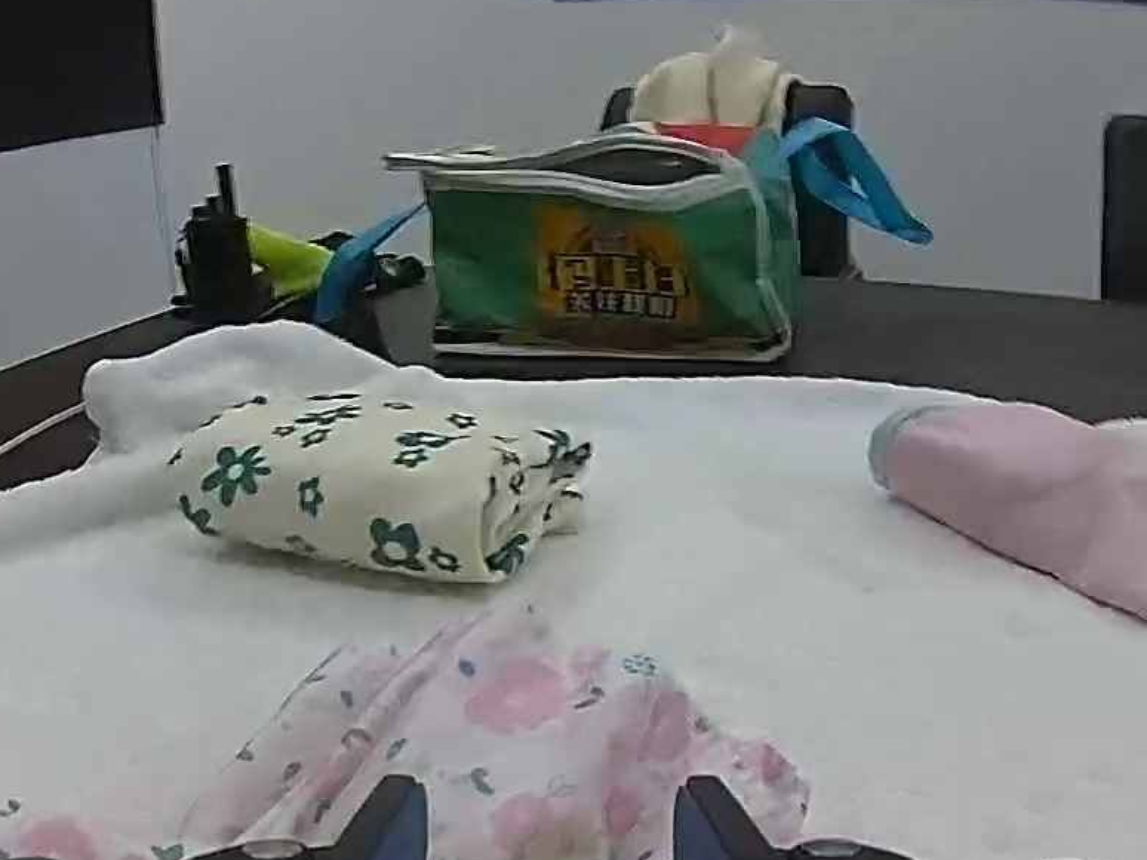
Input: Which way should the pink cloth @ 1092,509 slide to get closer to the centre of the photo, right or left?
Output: left
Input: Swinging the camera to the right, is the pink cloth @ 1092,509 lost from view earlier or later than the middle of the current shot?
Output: later
